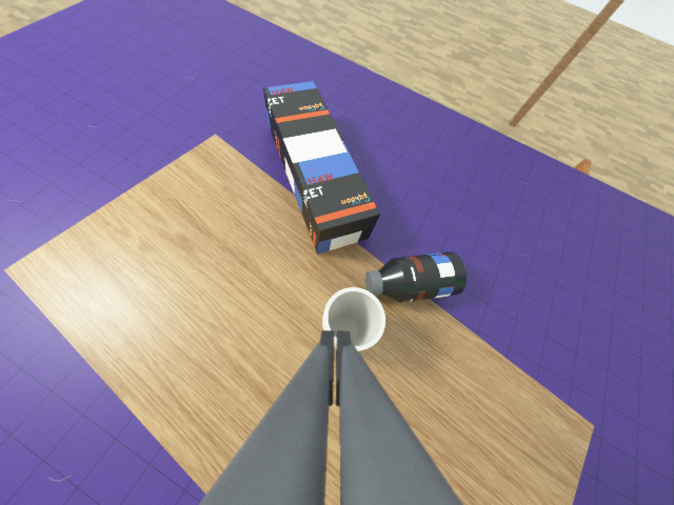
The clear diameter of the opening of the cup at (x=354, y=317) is 5.1 cm.
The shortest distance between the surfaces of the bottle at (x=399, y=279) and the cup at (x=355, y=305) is 2.3 cm.
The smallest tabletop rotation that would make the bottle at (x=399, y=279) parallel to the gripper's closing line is 10 deg.
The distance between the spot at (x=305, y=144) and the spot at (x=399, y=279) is 21.4 cm.
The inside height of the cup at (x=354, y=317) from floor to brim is 7.8 cm.
